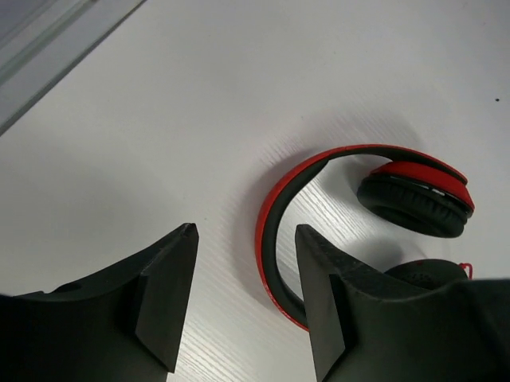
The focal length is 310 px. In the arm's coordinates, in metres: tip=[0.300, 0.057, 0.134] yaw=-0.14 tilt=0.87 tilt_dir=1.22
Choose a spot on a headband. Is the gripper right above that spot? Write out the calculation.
Headband: pixel (271, 239)
Going straight down, the gripper lands at: (215, 208)
Offset right in the picture ~ 0.044 m
Offset up in the picture ~ -0.026 m
Picture right, in the arm's axes = (cos(yaw), sin(yaw)) = (cos(-0.14), sin(-0.14)) = (0.990, -0.140)
Picture up, in the arm's axes = (-sin(yaw), cos(yaw)) = (0.140, 0.990)
Move = offset right * picture right + offset up * picture up = 0.044 * (0.990, -0.140) + (-0.026) * (0.140, 0.990) = (0.040, -0.032) m
Target = tip + move = (0.300, 0.057) + (0.040, -0.032) = (0.340, 0.025) m
Length of the move = sqrt(0.040**2 + (-0.032)**2) = 0.051 m
Lined up (within 0.02 m)? 0.051 >= 0.02, so no
